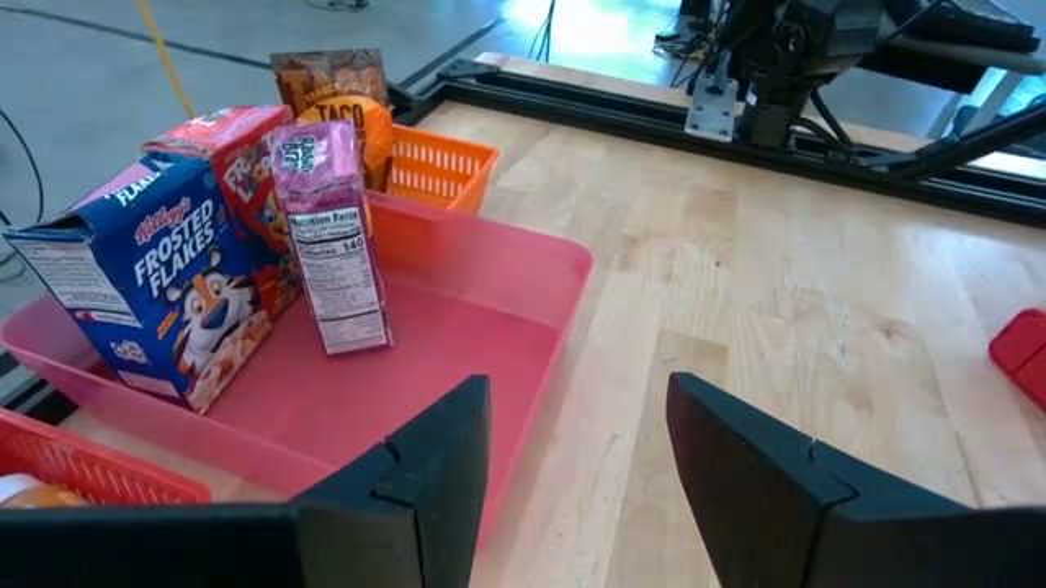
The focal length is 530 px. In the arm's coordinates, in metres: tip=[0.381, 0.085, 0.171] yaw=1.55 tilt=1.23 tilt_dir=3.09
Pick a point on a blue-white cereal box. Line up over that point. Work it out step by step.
Blue-white cereal box: pixel (139, 280)
Spot straight below the gripper: below the image
Error right in the image ~ -0.178 m
Error up in the image ~ 0.112 m
Image right, in the arm's axes = (cos(yaw), sin(yaw)) = (cos(1.55), sin(1.55)) = (0.021, 1.000)
Image up, in the arm's axes = (-sin(yaw), cos(yaw)) = (-1.000, 0.021)
Move = error right * image right + error up * image up = -0.178 * (0.021, 1.000) + 0.112 * (-1.000, 0.021) = (-0.116, -0.176) m
Target = tip + move = (0.381, 0.085) + (-0.116, -0.176) = (0.265, -0.091) m
Distance to move = sqrt((-0.116)**2 + (-0.176)**2) = 0.211 m
Lined up before moving (within 0.02 m)? 0.211 >= 0.02, so no
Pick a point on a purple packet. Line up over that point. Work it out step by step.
Purple packet: pixel (334, 237)
Spot straight below the gripper: below the image
Error right in the image ~ -0.102 m
Error up in the image ~ 0.149 m
Image right, in the arm's axes = (cos(yaw), sin(yaw)) = (cos(1.55), sin(1.55)) = (0.021, 1.000)
Image up, in the arm's axes = (-sin(yaw), cos(yaw)) = (-1.000, 0.021)
Move = error right * image right + error up * image up = -0.102 * (0.021, 1.000) + 0.149 * (-1.000, 0.021) = (-0.151, -0.099) m
Target = tip + move = (0.381, 0.085) + (-0.151, -0.099) = (0.230, -0.014) m
Distance to move = sqrt((-0.151)**2 + (-0.099)**2) = 0.181 m
Lined up before moving (within 0.02 m)? 0.181 >= 0.02, so no
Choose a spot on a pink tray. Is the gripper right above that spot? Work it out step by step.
Pink tray: pixel (540, 268)
Spot straight below the gripper: below the image
Error right in the image ~ 0.007 m
Error up in the image ~ 0.208 m
Image right, in the arm's axes = (cos(yaw), sin(yaw)) = (cos(1.55), sin(1.55)) = (0.021, 1.000)
Image up, in the arm's axes = (-sin(yaw), cos(yaw)) = (-1.000, 0.021)
Move = error right * image right + error up * image up = 0.007 * (0.021, 1.000) + 0.208 * (-1.000, 0.021) = (-0.208, 0.011) m
Target = tip + move = (0.381, 0.085) + (-0.208, 0.011) = (0.173, 0.096) m
Distance to move = sqrt((-0.208)**2 + 0.011**2) = 0.208 m
Lined up (within 0.02 m)? 0.208 >= 0.02, so no
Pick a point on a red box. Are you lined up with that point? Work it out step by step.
Red box: pixel (227, 147)
Spot straight below the gripper: below the image
Error right in the image ~ -0.164 m
Error up in the image ~ 0.187 m
Image right, in the arm's axes = (cos(yaw), sin(yaw)) = (cos(1.55), sin(1.55)) = (0.021, 1.000)
Image up, in the arm's axes = (-sin(yaw), cos(yaw)) = (-1.000, 0.021)
Move = error right * image right + error up * image up = -0.164 * (0.021, 1.000) + 0.187 * (-1.000, 0.021) = (-0.190, -0.160) m
Target = tip + move = (0.381, 0.085) + (-0.190, -0.160) = (0.191, -0.075) m
Distance to move = sqrt((-0.190)**2 + (-0.160)**2) = 0.248 m
Lined up (within 0.02 m)? 0.248 >= 0.02, so no
